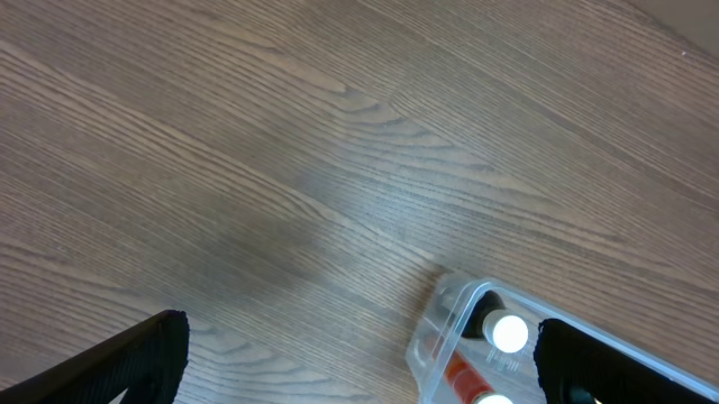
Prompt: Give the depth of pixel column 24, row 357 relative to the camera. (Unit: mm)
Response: 343 mm

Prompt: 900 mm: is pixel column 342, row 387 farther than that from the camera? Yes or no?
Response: no

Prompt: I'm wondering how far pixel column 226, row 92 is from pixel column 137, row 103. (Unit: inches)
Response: 3.4 in

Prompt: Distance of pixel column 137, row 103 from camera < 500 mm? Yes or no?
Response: yes

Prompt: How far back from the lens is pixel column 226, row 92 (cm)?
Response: 36.7 cm

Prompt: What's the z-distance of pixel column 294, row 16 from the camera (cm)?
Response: 37.6 cm

